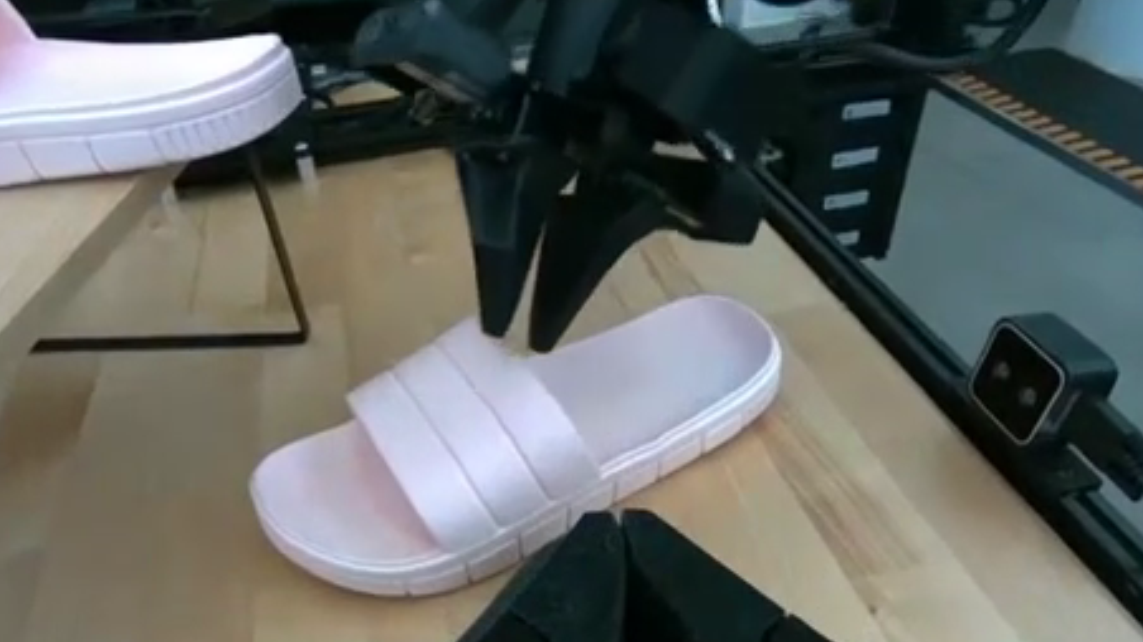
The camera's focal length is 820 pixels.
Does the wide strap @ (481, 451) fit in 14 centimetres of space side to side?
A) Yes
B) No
A) Yes
